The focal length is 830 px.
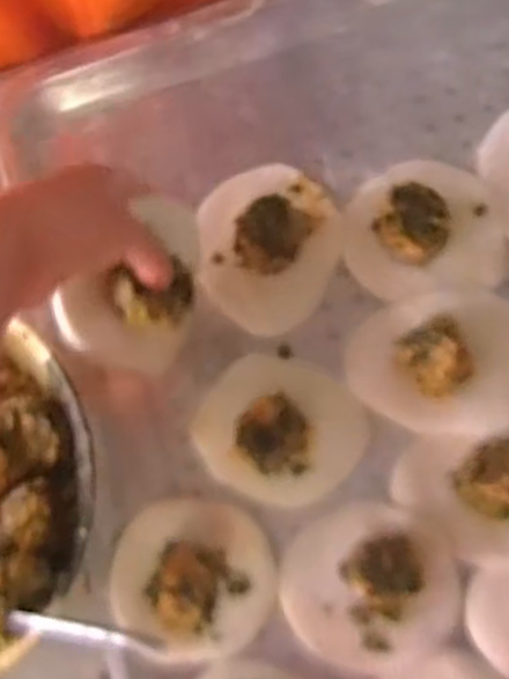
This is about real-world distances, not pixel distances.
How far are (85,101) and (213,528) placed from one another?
0.264 metres

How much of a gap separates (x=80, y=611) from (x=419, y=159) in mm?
318

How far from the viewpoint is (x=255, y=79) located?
50.6 cm

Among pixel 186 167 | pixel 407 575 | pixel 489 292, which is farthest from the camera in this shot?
pixel 186 167

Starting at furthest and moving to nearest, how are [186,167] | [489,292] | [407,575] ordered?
1. [186,167]
2. [489,292]
3. [407,575]

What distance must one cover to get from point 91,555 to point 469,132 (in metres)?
0.319

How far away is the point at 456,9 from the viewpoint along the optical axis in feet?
1.611

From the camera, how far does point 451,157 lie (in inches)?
19.04

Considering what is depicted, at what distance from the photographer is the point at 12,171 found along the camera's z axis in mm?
509

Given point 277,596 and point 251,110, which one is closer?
point 277,596

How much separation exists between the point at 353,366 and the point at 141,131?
18.7 cm

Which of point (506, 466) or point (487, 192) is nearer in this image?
point (506, 466)

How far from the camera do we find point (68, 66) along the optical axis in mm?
522

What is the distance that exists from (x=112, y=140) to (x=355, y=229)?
154 millimetres

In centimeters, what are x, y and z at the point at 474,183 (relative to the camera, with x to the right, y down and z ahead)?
(12.2, -8.5, 47.1)

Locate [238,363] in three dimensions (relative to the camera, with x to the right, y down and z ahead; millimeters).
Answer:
(-9, 15, 477)

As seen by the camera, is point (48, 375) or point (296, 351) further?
point (296, 351)

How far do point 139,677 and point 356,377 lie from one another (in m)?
0.202

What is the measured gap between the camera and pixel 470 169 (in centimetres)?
47.8

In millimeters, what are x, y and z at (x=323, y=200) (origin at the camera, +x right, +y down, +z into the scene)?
(39, -77, 481)

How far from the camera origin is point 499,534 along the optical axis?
1.394 ft

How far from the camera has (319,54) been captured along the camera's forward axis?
50.4cm

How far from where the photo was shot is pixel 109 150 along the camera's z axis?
0.506m
